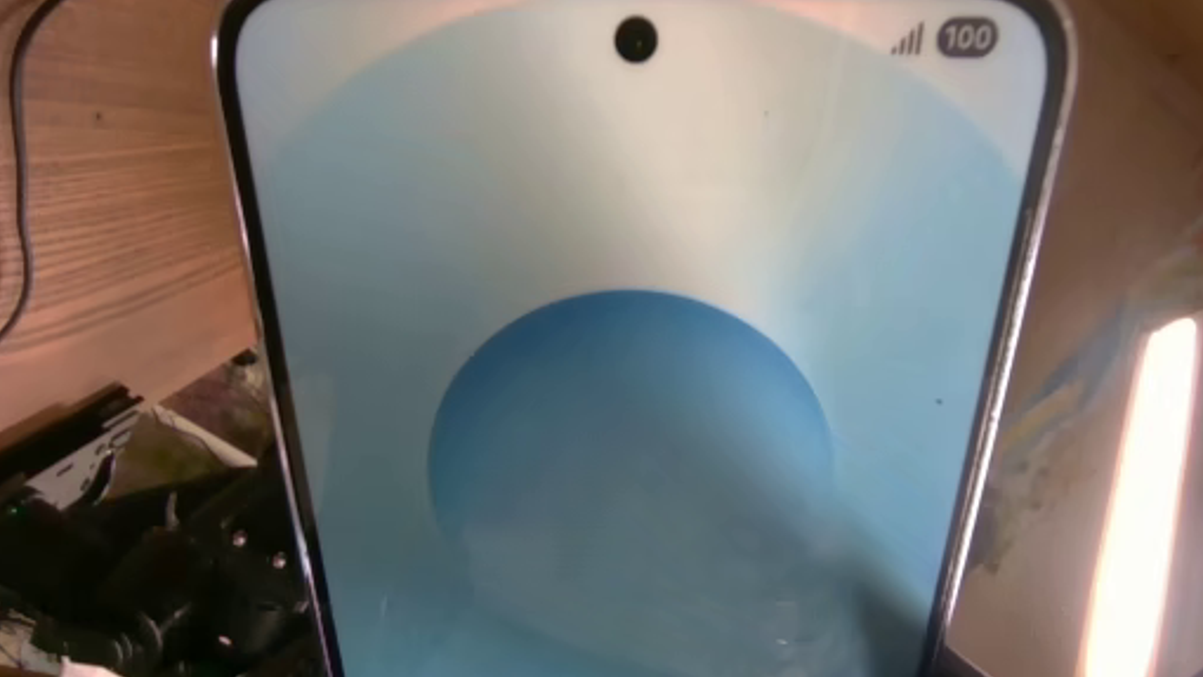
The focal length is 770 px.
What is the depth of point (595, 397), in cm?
7.2
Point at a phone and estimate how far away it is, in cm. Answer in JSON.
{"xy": [638, 204], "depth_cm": 6.5}
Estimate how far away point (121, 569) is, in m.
0.467
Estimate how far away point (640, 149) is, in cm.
6.3
